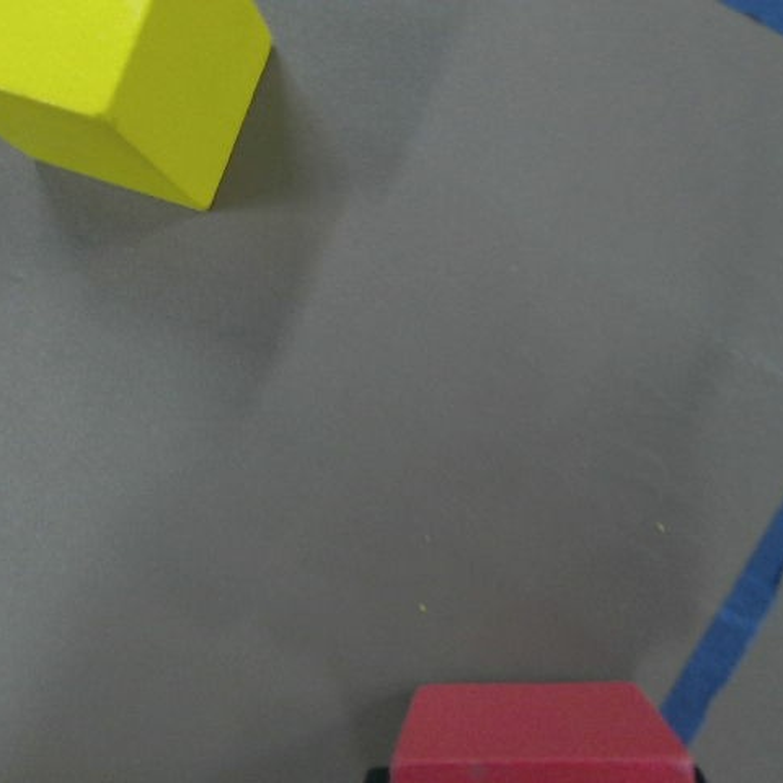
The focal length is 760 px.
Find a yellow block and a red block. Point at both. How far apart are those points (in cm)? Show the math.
Yellow block: pixel (126, 93), depth ≈ 14.8 cm
Red block: pixel (579, 733), depth ≈ 14.1 cm
Gap across the image ≈ 15.0 cm
Depth gap = 14.8 − 14.1 = 0.7 cm
Distance = √(gap across the image² + depth gap²) = √(15.0² + 0.7²) = 15.0 cm
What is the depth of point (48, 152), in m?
0.184
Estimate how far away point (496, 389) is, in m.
0.186
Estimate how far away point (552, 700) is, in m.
0.162
